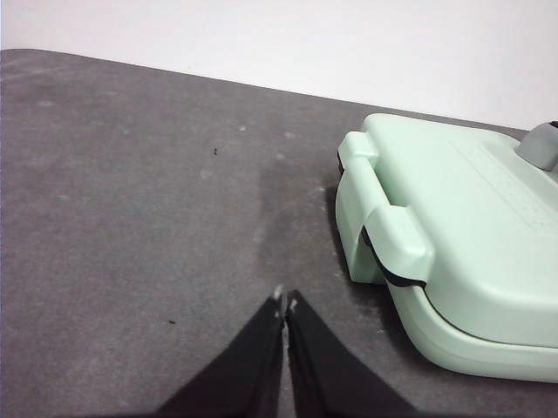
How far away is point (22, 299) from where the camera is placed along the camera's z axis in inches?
9.69

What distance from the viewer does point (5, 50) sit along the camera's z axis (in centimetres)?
61.7

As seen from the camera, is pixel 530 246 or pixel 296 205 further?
pixel 296 205

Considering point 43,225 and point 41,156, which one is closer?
point 43,225

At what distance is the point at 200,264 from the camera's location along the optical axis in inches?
11.77

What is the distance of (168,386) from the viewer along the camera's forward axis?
218 millimetres

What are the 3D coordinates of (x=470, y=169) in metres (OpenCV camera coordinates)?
(0.146, -0.032, 0.314)

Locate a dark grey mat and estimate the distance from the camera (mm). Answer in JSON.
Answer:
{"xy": [132, 218], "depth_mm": 329}

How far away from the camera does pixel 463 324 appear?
21.0cm

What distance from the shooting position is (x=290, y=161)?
18.48 inches

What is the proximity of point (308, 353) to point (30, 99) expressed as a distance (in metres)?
0.531

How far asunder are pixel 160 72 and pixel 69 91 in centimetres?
17.2

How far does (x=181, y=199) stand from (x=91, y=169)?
0.313ft

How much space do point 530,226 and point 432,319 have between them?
9.4cm

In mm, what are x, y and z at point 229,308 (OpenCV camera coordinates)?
(-38, 68, 269)

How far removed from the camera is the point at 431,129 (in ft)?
1.242

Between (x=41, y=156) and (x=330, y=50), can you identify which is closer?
(x=41, y=156)

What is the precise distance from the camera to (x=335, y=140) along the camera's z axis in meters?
0.546
